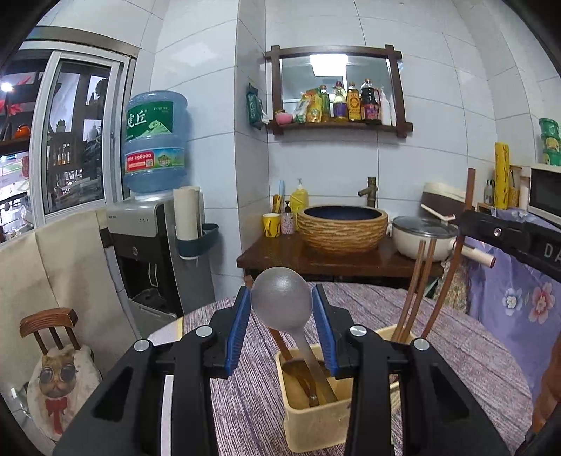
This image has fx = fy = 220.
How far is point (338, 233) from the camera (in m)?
0.712
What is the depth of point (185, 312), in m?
0.733
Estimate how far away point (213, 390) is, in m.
0.260
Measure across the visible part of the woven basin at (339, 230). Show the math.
Actual size ~ 33.8 cm
Edge pixels: (298, 229), (386, 229)
Size in pixels = 386 - 298 = 88 px
